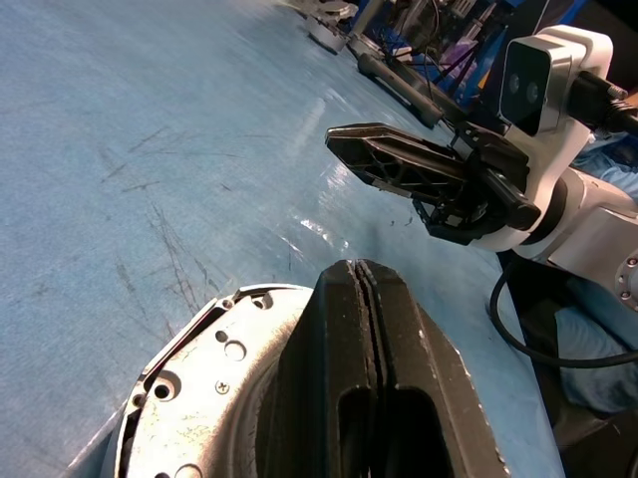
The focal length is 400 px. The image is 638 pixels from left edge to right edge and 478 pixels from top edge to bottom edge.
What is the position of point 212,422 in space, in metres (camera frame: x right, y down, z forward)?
(-0.025, 0.041, 0.090)

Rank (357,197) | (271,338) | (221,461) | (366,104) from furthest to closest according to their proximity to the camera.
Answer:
(366,104) → (357,197) → (271,338) → (221,461)

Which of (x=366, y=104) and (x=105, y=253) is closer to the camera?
(x=105, y=253)

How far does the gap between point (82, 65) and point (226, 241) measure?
0.497ft

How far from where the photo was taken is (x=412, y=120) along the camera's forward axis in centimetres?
71.9

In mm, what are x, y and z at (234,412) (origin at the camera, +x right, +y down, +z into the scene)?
(-20, 40, 92)

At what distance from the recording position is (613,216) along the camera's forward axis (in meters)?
0.223

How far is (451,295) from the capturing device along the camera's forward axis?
11.46 inches

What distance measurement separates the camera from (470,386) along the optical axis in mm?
64

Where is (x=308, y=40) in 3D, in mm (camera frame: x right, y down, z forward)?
(-22, -404, 754)

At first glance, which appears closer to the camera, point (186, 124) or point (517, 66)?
point (517, 66)

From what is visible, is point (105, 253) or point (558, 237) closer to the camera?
point (105, 253)

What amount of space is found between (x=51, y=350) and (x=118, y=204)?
7.3 centimetres

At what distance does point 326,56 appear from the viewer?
74.0 cm

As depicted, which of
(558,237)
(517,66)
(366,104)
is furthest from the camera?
(366,104)

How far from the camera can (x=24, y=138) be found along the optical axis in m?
0.161

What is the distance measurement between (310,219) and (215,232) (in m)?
0.078

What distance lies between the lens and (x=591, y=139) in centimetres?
19.0

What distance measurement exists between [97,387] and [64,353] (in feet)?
0.047

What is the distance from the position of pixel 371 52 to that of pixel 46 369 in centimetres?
96.7

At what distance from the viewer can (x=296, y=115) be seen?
1.270 feet

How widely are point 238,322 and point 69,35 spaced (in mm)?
251

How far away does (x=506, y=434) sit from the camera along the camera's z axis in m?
0.214
